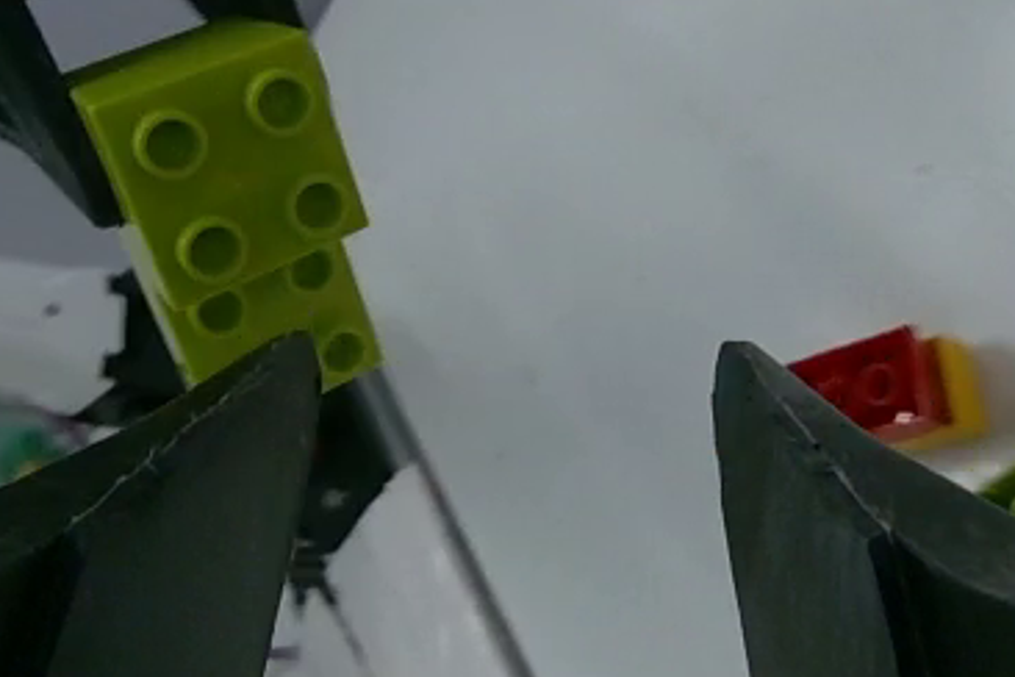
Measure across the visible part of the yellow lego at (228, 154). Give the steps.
Actual span ≈ 3.2 cm
Opposite edges: (117, 195), (331, 118)
Span in pixels = √((331 - 117)² + (195 - 118)²) = 227 px
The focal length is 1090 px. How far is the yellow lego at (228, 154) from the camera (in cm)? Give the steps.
Distance = focal length · actual span / span in pixels = 1090 · 3.2 / 227 = 15.4 cm
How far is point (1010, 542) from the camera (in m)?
0.078
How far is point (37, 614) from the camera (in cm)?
7.1
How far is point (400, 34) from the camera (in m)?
0.726
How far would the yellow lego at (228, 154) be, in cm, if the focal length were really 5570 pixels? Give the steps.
Distance = focal length · actual span / span in pixels = 5570 · 3.2 / 227 = 78.5 cm
